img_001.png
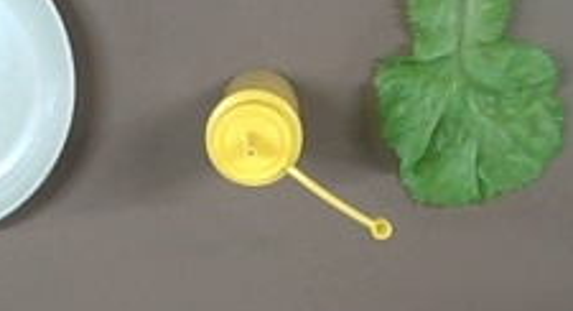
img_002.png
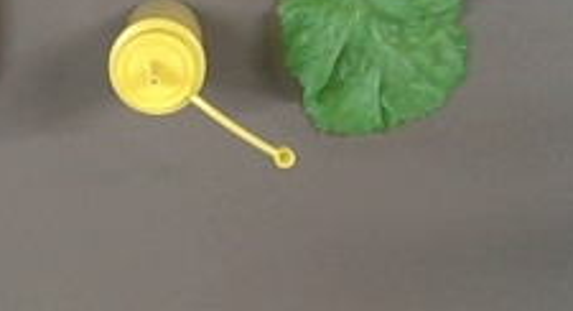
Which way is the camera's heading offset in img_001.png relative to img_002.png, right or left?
left
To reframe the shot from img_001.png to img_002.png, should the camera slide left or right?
right
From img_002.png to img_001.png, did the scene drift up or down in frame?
down
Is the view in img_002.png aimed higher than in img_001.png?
no
